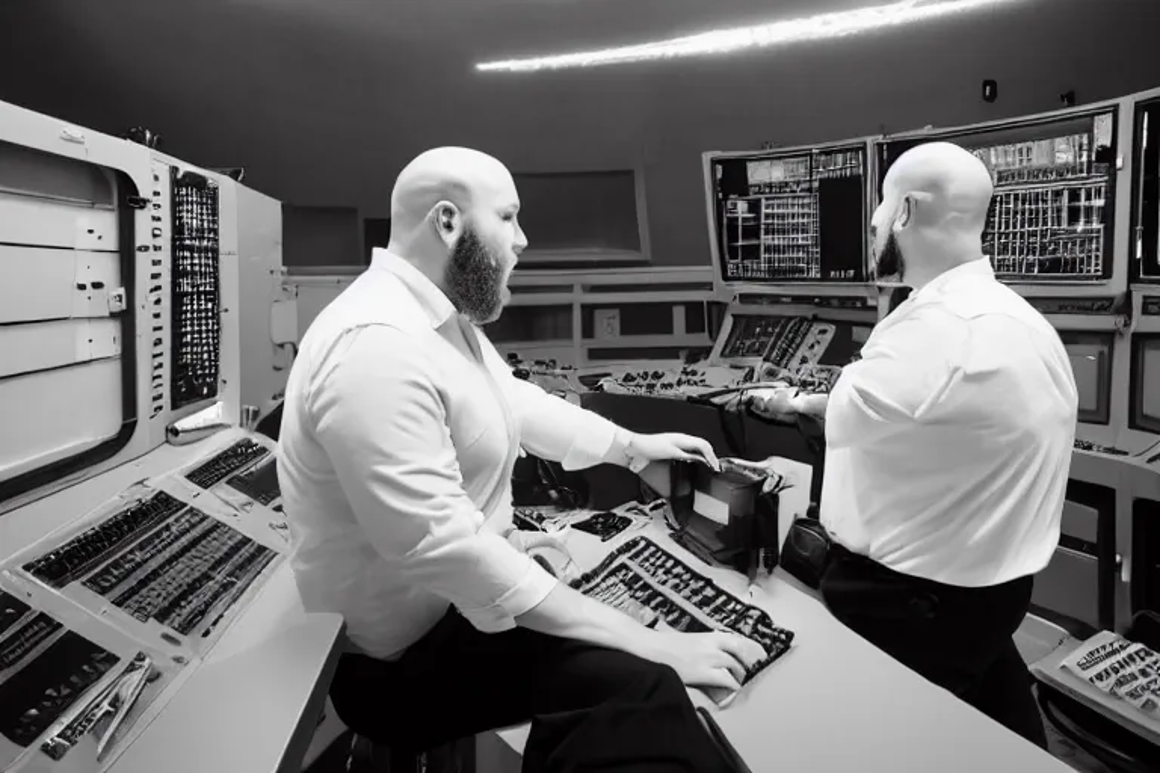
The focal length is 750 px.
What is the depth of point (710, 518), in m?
1.337
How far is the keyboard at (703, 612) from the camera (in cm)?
122.2
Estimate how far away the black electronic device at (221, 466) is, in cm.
186.2
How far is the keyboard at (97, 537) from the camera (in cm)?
134.1
